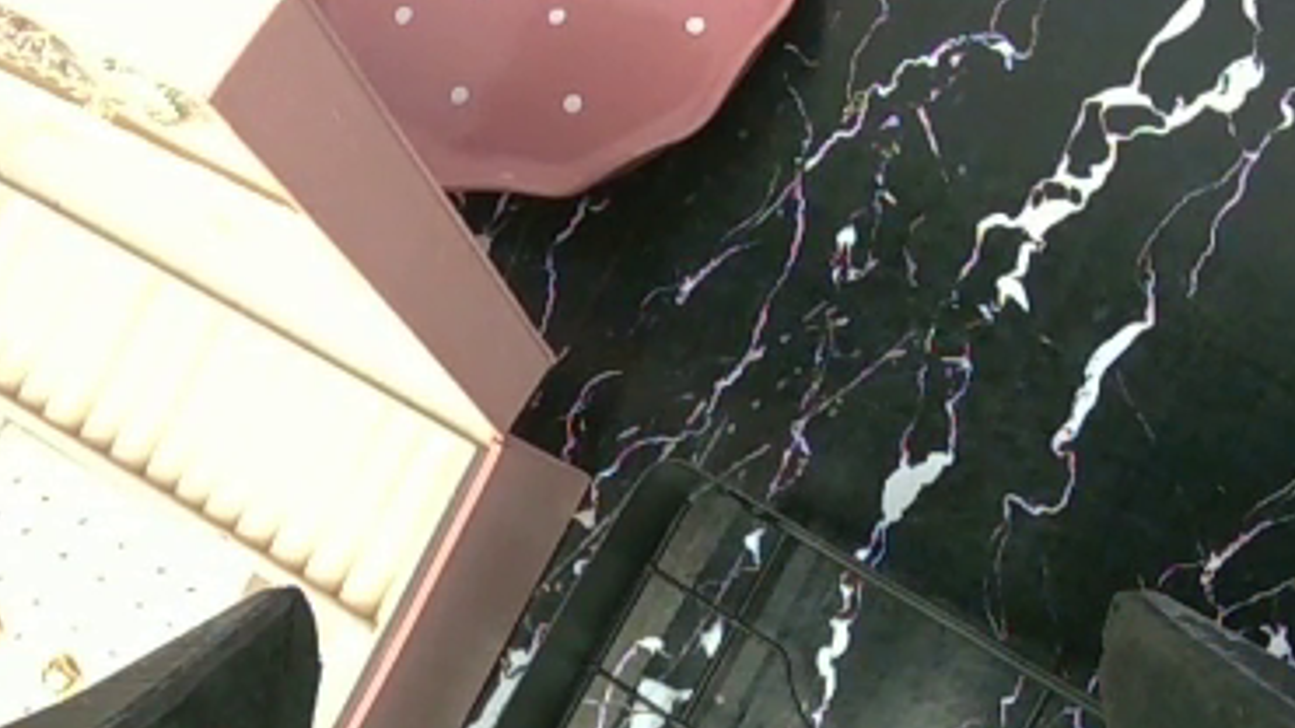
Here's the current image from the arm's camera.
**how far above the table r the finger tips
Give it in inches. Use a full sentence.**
The fingertips are 11.3 inches off the table.

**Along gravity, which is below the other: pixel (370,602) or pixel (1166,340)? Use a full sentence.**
The one that's lower is pixel (1166,340).

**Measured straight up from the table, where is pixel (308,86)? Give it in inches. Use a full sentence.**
Relative to the table, the height of pixel (308,86) is 8.8 inches.

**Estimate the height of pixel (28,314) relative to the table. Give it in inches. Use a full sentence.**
Pixel (28,314) is 2.7 inches above the table.

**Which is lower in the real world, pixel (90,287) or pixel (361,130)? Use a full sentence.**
The one that's lower is pixel (90,287).

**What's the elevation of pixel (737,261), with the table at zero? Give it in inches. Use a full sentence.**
Relative to the table, the height of pixel (737,261) is 0.0 inches.

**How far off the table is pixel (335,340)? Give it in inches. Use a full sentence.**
Relative to the table, the height of pixel (335,340) is 3.1 inches.

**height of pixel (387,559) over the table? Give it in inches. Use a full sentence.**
Relative to the table, the height of pixel (387,559) is 2.6 inches.

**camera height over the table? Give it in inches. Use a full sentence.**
The camera is 17.1 inches above the table.

